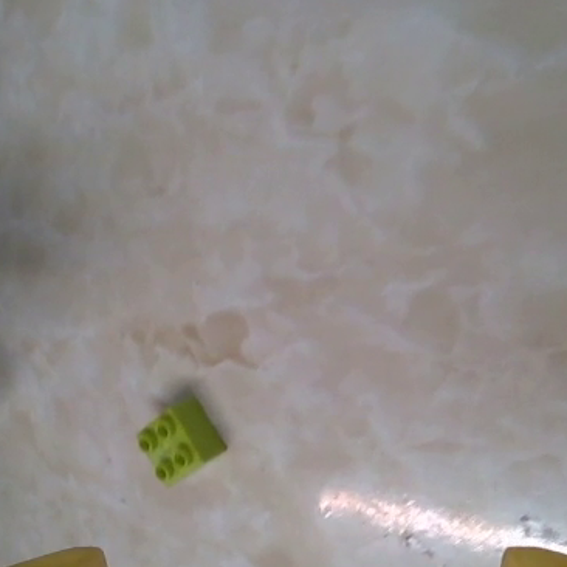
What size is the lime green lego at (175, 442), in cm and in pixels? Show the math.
True span: about 3.6 cm
Endpoints: (150, 459), (210, 421)
Span in the image = sqrt((210 - 150)^2 + (459 - 421)^2) = 71 px
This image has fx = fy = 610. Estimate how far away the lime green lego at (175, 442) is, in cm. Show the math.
Distance = focal length * true span / span in the image = 610 * 3.6 / 71 = 30.9 cm
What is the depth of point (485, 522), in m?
0.242
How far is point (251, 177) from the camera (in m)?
0.264
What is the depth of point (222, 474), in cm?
31.0
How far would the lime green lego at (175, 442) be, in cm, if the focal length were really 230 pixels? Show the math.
Distance = focal length * true span / span in the image = 230 * 3.6 / 71 = 11.7 cm
